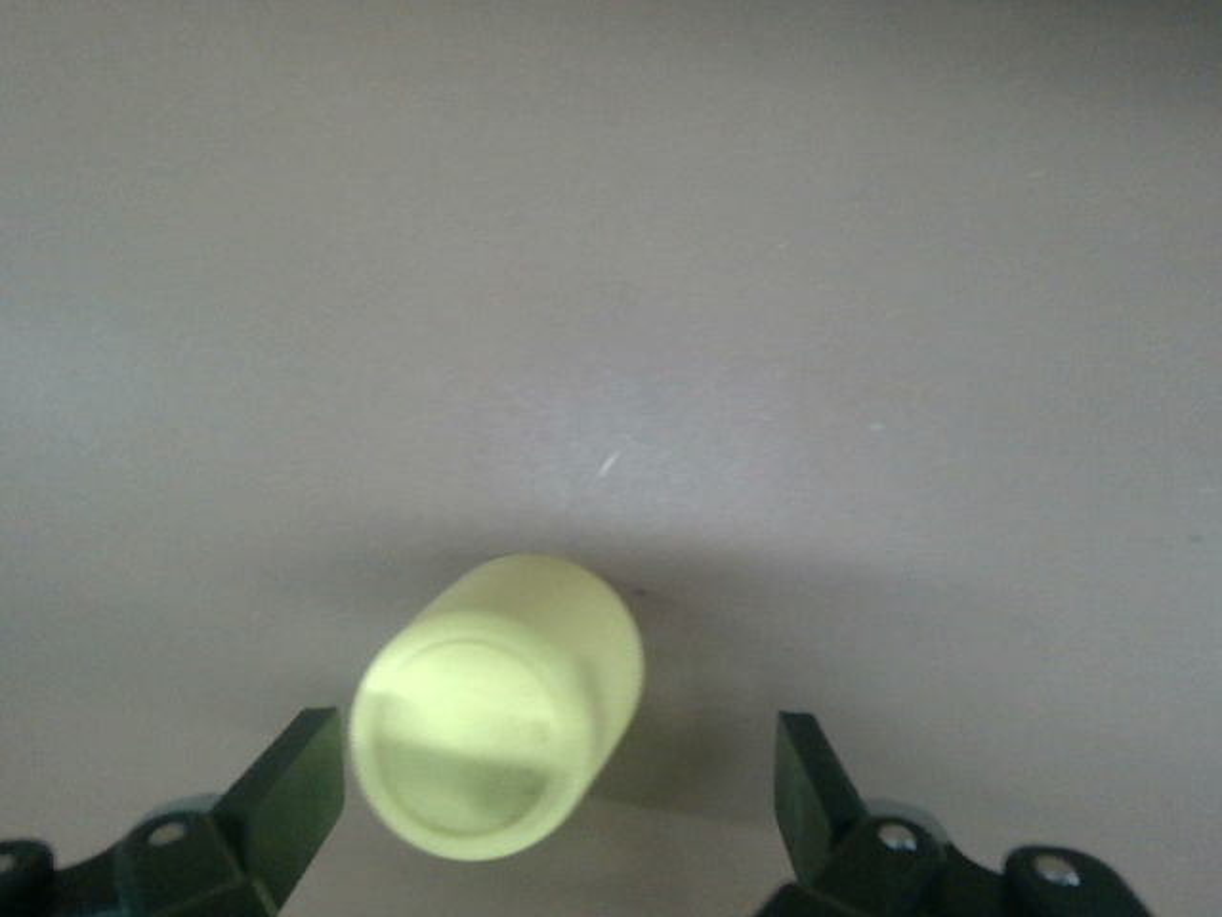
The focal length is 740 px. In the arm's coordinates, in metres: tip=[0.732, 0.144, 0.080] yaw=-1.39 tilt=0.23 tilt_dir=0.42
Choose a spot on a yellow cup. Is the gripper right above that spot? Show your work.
Yellow cup: pixel (489, 715)
Going straight down, the gripper lands at: (567, 730)
Offset right in the picture ≈ -0.017 m
Offset up in the picture ≈ 0.003 m
Picture right, in the arm's axes = (cos(yaw), sin(yaw)) = (cos(-1.39), sin(-1.39)) = (0.180, -0.984)
Picture up, in the arm's axes = (-sin(yaw), cos(yaw)) = (0.984, 0.180)
Move = offset right · picture right + offset up · picture up = -0.017 · (0.180, -0.984) + 0.003 · (0.984, 0.180) = (0.000, 0.017) m
New position = tip + move = (0.732, 0.144) + (0.000, 0.017) = (0.732, 0.161) m
Length of the move = √(0.000² + 0.017²) = 0.017 m
Lined up (within 0.02 m)? 0.017 < 0.02, so yes
